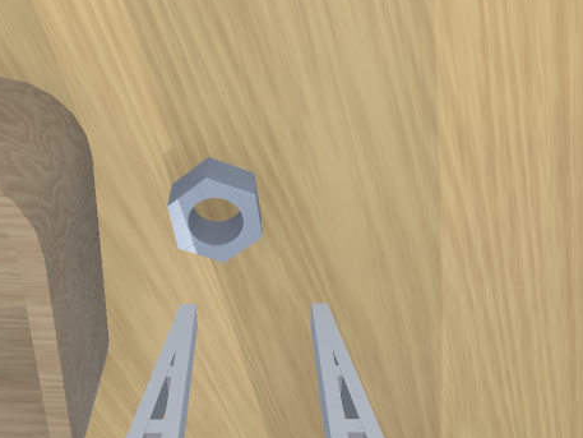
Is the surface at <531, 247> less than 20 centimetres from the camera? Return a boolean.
false

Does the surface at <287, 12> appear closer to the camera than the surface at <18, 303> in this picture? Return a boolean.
true

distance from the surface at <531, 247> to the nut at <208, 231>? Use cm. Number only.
13.4

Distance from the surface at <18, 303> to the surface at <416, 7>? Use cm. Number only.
19.5

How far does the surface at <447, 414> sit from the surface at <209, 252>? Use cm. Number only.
16.2

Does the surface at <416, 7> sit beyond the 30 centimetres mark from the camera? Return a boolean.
false

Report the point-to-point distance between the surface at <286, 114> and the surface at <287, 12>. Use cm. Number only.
3.5

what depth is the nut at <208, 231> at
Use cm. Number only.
22.7

